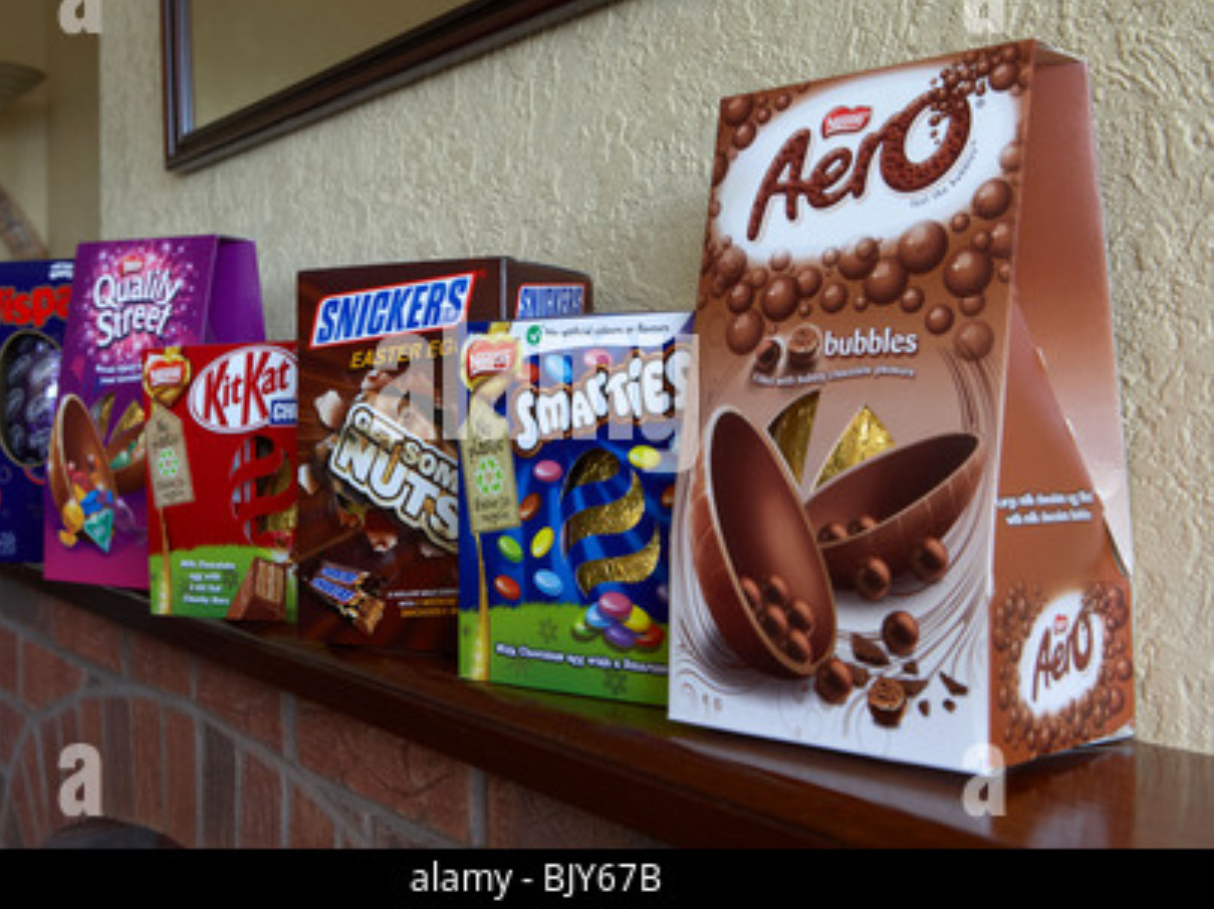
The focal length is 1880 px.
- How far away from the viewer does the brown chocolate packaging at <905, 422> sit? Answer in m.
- 0.647 m
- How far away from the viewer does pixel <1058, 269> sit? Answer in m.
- 0.670 m
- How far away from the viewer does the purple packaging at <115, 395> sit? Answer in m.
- 1.061 m
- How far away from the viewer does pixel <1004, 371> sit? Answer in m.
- 0.628 m
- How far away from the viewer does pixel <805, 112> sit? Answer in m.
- 0.708 m
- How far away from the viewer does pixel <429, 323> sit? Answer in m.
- 0.837 m
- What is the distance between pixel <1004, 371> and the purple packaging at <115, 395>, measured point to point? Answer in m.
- 0.584 m
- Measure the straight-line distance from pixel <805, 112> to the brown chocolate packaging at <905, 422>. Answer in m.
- 0.134 m
